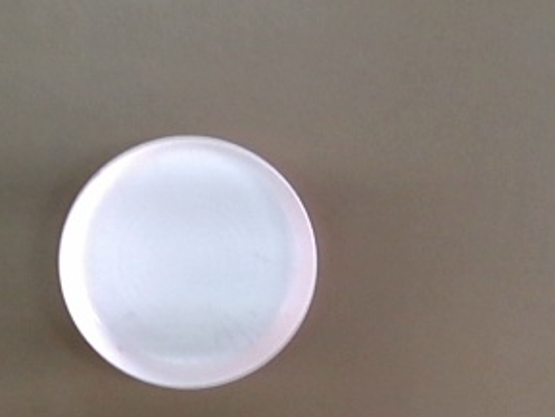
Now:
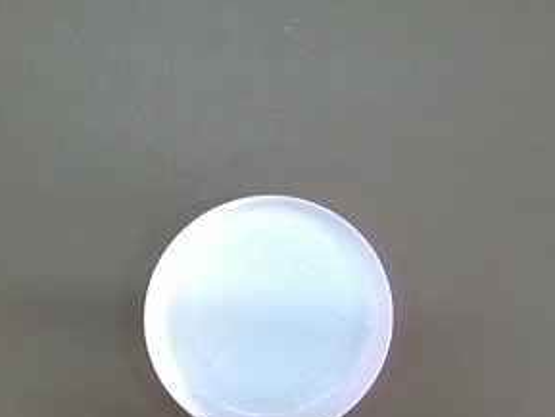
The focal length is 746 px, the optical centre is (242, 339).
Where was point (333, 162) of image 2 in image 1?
[246, 96]
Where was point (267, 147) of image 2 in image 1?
[176, 83]
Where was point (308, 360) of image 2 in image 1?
[233, 303]
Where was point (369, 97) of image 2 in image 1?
[281, 23]
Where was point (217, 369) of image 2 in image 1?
[141, 319]
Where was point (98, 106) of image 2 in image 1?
out of view
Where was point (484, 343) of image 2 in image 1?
[408, 274]
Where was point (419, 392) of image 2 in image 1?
[346, 327]
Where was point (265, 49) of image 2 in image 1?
out of view
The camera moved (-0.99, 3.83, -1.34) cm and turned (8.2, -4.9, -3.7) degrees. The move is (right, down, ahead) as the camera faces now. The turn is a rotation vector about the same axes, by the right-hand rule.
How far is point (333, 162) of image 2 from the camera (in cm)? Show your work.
In image 1: (246, 96)
Lens distortion: small
Corrected for the turn = (246, 96) rotated by (-8.2, 4.9, 3.7) degrees = (321, 211)
Shift in y = 211 - 162 = 49 px
Pixels from centre = 211 - 339 = -128 px
Depth = (focal length * move down - pixels from centre * move ahead) / shift = (746 * 3.83 - (-128) * (-1.34)) / 49 = (2857.18 - 171.52) / 49 = 2685.66 / 49 = 54.8 cm
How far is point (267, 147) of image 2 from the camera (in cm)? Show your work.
In image 1: (176, 83)
Lens distortion: small
Corrected for the turn = (176, 83) rotated by (-8.2, 4.9, 3.7) degrees = (254, 197)
Shift in y = 197 - 147 = 50 px
Pixels from centre = 197 - 339 = -142 px
Depth = (focal length * move down - pixels from centre * move ahead) / shift = (746 * 3.83 - (-142) * (-1.34)) / 50 = (2857.18 - 190.28) / 50 = 2666.9 / 50 = 53.3 cm
